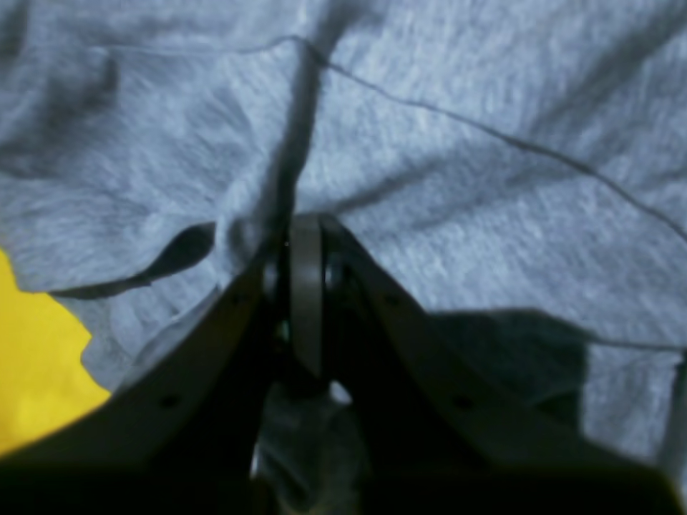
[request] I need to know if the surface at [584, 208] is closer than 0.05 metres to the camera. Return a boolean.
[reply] false
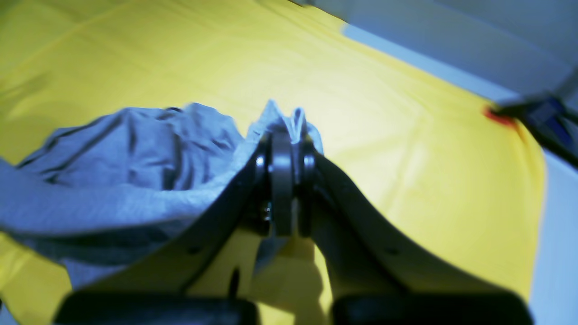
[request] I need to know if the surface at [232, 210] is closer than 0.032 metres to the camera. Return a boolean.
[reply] false
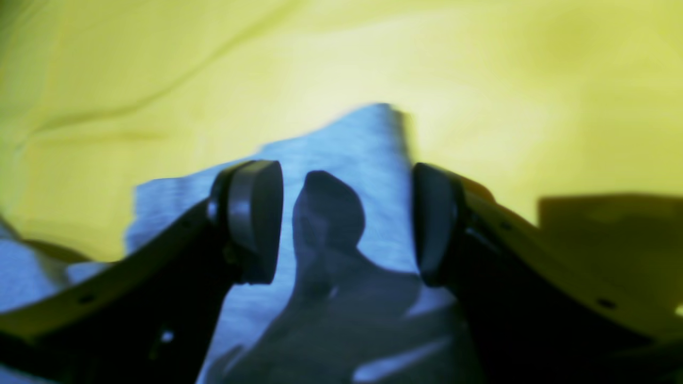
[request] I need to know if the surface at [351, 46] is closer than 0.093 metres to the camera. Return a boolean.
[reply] false
